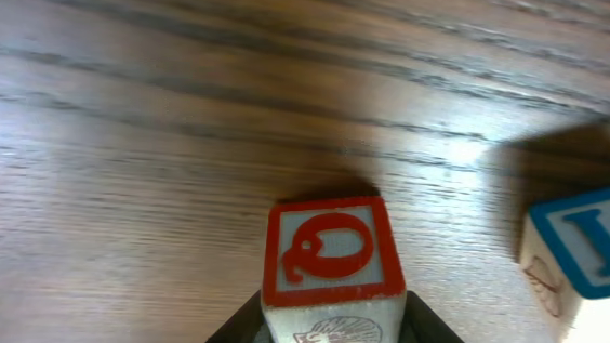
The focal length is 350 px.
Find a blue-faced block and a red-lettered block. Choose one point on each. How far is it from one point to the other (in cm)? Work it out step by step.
Blue-faced block: at (602, 236), depth: about 8.6 cm
Red-lettered block: at (333, 282), depth: about 7.5 cm
Difference in the image plane: about 6.7 cm
Depth difference = 8.6 - 7.5 = 1.1 cm
Straight-line distance = sqrt(difference in the image plane^2 + depth difference^2) = sqrt(6.7^2 + 1.1^2) = 6.8 cm
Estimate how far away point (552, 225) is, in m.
0.092
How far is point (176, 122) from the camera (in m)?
0.074
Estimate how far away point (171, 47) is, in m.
0.064
